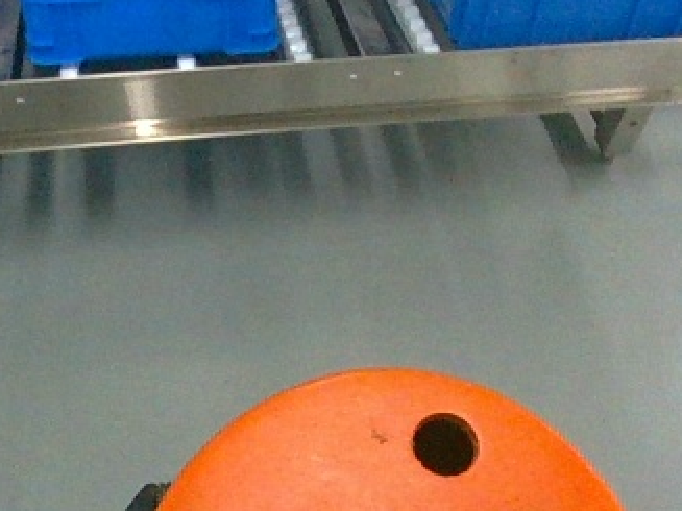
camera range to pixel x=434, y=482 ... 0.070 m
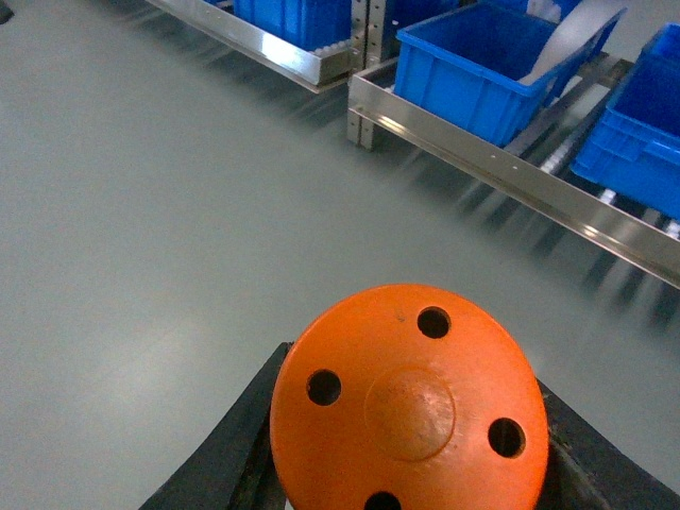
camera range to the orange cap at x=409, y=394 ... 0.070 m
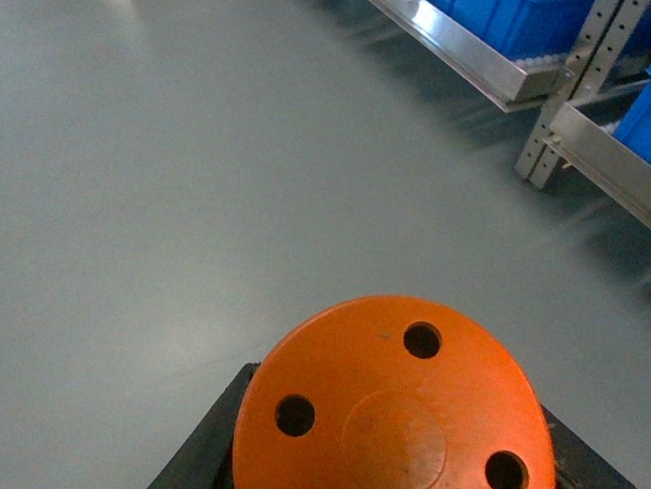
camera range to pixel x=236, y=457 ... 0.067 m
